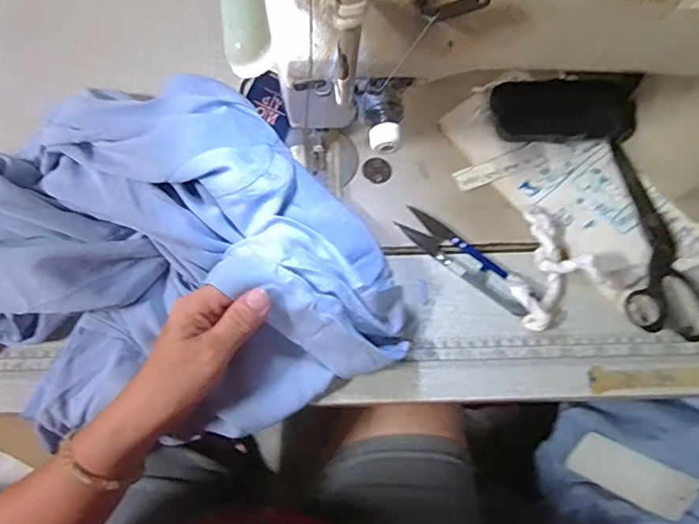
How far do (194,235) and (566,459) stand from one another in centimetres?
48.9

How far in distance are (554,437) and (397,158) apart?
0.402 metres

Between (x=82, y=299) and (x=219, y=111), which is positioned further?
(x=219, y=111)

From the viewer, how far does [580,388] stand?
410mm

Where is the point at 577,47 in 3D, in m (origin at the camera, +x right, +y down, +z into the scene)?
(0.120, -0.115, 0.295)

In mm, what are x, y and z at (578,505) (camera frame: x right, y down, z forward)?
(230, 248, 580)

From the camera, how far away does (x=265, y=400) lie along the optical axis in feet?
1.226

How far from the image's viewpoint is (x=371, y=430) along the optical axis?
56.8 centimetres

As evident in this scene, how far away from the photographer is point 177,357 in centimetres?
32.1

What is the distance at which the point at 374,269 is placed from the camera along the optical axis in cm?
41.1

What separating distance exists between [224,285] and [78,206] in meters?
0.129

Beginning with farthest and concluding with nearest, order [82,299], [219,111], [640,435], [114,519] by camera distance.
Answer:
[640,435]
[114,519]
[219,111]
[82,299]

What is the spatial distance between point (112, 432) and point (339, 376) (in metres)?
0.154

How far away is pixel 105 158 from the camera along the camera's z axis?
37.1 cm

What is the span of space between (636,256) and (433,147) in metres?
0.178

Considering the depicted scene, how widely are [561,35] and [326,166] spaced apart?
8.35 inches

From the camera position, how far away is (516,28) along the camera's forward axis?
0.274 m

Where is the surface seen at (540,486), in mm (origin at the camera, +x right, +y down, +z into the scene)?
(212, 252, 635)

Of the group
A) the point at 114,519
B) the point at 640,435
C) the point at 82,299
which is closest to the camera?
the point at 82,299

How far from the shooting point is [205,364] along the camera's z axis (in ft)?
1.058

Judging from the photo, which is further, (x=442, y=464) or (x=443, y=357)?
(x=442, y=464)

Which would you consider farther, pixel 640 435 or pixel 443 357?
pixel 640 435

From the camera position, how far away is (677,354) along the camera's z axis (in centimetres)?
42.4
